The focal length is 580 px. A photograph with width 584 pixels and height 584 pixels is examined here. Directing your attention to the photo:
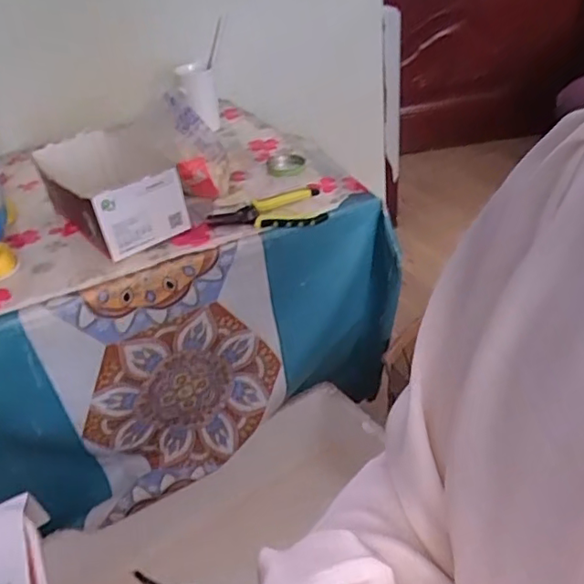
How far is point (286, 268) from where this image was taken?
862mm

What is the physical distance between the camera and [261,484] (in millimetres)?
1027

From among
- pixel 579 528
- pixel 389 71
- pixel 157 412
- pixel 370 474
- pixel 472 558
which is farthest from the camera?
pixel 389 71

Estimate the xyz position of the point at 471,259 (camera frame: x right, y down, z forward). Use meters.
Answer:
(0.092, -0.017, 0.295)

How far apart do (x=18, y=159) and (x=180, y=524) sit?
0.701 meters

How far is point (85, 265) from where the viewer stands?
0.766 m

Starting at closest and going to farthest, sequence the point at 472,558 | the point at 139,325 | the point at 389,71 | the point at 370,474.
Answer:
the point at 472,558
the point at 370,474
the point at 139,325
the point at 389,71

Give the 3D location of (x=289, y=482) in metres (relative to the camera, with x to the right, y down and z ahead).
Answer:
(-0.004, 0.344, 1.045)

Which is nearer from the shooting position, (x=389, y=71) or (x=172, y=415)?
(x=172, y=415)

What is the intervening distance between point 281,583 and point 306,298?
0.628 metres

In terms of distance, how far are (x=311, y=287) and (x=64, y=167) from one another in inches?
16.91

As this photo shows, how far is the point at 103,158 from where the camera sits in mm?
871

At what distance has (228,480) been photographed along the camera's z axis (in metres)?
1.011

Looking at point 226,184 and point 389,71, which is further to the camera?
point 389,71

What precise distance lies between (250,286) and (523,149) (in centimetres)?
171.7

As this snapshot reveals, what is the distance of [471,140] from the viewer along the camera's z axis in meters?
2.260

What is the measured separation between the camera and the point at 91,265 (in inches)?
30.24

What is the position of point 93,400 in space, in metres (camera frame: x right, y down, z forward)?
(-0.277, 0.151, 0.807)

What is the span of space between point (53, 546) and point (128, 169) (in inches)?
23.44

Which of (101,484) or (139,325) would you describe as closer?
(139,325)

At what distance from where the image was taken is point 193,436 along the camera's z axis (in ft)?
3.060

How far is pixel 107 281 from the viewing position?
74.0 centimetres

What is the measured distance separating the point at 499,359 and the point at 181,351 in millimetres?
632
